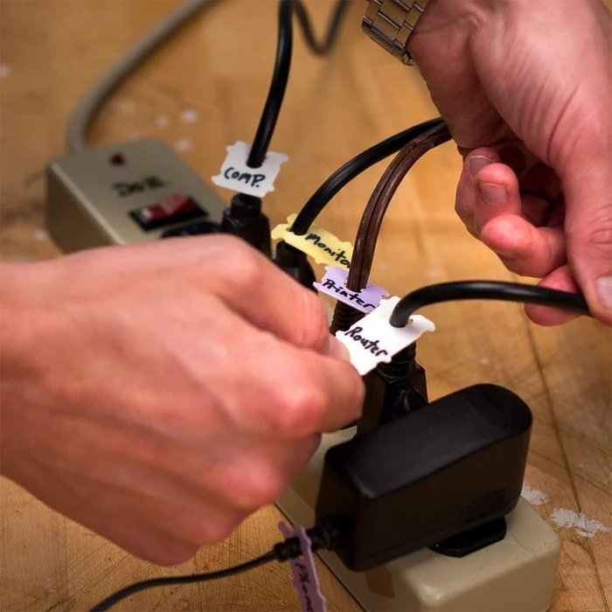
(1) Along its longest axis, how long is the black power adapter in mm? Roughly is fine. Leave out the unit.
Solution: 63
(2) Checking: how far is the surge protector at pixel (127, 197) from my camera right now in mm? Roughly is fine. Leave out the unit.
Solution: 592
